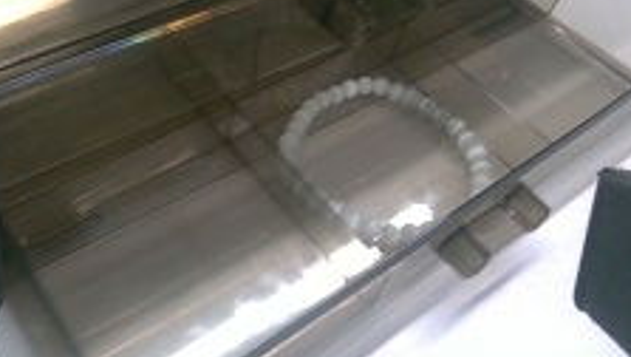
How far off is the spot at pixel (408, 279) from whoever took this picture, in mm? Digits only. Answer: 175
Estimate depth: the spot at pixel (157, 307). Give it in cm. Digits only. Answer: 15.6
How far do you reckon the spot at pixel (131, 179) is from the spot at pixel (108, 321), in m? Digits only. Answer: 0.044
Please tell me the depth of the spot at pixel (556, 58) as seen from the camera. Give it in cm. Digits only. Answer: 24.7
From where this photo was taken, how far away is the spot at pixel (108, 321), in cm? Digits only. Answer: 15.1
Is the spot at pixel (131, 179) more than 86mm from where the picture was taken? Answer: yes
